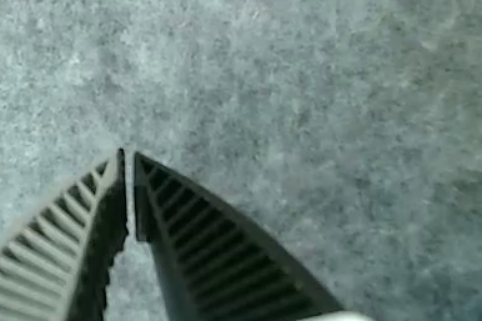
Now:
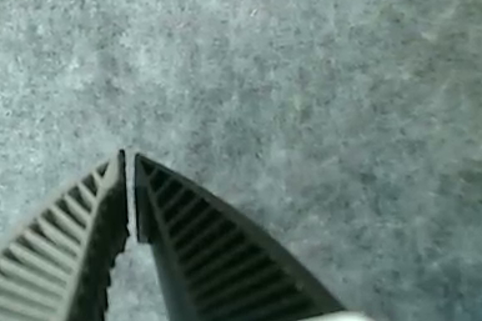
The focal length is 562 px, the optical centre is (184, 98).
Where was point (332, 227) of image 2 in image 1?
[326, 232]
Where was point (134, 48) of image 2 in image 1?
[134, 45]
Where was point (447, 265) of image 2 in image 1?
[438, 272]
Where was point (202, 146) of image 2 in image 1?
[200, 146]
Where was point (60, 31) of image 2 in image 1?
[61, 26]
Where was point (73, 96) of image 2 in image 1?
[71, 92]
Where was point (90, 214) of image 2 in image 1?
[89, 212]
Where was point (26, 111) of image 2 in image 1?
[23, 105]
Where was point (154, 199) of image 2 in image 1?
[153, 198]
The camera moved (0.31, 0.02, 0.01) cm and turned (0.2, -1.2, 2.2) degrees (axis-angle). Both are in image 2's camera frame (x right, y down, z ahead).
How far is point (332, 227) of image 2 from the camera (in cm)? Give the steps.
Match in image 1: (326, 232)
Lens distortion: small
With the camera's turn undone = (326, 232) rotated by (-0.2, 1.2, -2.2) degrees = (344, 229)
Parallax in x = 344 − 332 = 12 px
Pixels from centre = 344 − 184 = 160 px
Depth = (focal length × move right − pixels from centre × move ahead) / parallax = (562 × 0.31 − 160 × 0.01) / 12 = (174.22 − 1.6) / 12 = 172.62 / 12 = 14.4 cm
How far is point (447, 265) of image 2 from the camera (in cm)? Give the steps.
Match in image 1: (438, 272)
Lens distortion: small
With the camera's turn undone = (438, 272) rotated by (-0.2, 1.2, -2.2) degrees = (459, 266)
Parallax in x = 459 − 447 = 12 px
Pixels from centre = 459 − 184 = 275 px
Depth = (focal length × move right − pixels from centre × move ahead) / parallax = (562 × 0.31 − 275 × 0.01) / 12 = (174.22 − 2.75) / 12 = 171.47 / 12 = 14.3 cm
